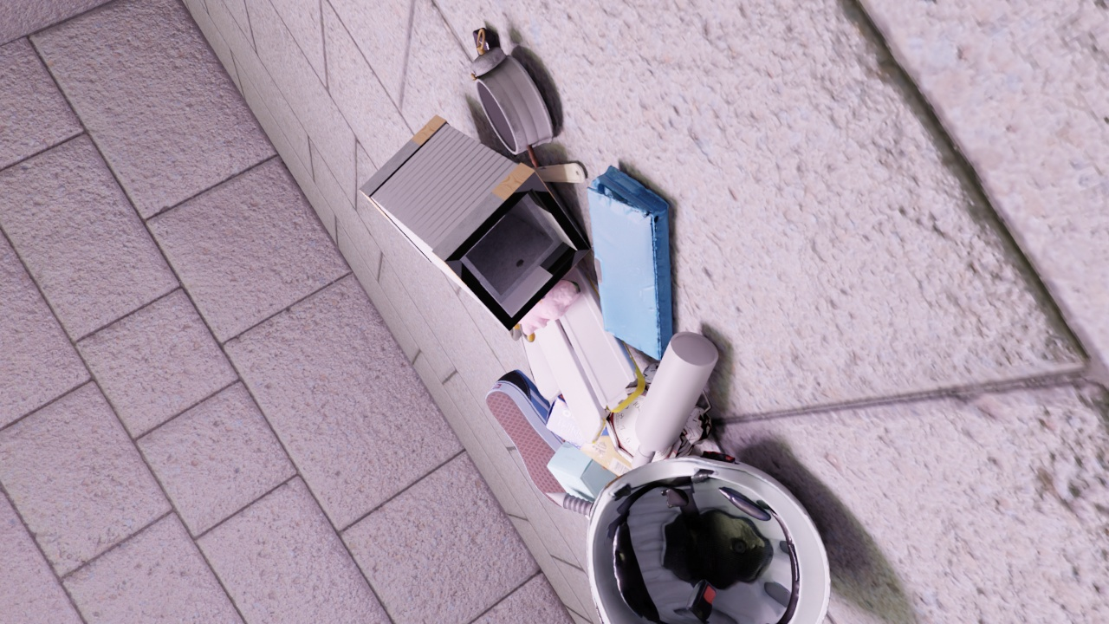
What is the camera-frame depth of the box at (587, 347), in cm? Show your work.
Edges: (577, 267), (589, 442)
Real span parallel to the image plane ≈ 22.1 cm
Apparent span = √((589 - 577)² + (442 - 267)²) = 175 px
Focal length ≈ 800 px
Distance = focal length · real span / apparent span = 800 · 22.1 / 175 = 101.0 cm
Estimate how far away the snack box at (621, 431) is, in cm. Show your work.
Edges: (547, 427), (700, 419)
Real span parallel to the image plane ≈ 20.4 cm
Apparent span = √((700 - 547)² + (427 - 419)²) = 153 px
Distance = focal length · real span / apparent span = 800 · 20.4 / 153 = 106.7 cm
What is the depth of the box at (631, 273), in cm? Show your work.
Edges: (627, 174), (634, 348)
Real span parallel to the image plane ≈ 18.6 cm
Apparent span = √((634 - 627)² + (348 - 174)²) = 174 px
Distance = focal length · real span / apparent span = 800 · 18.6 / 174 = 85.5 cm
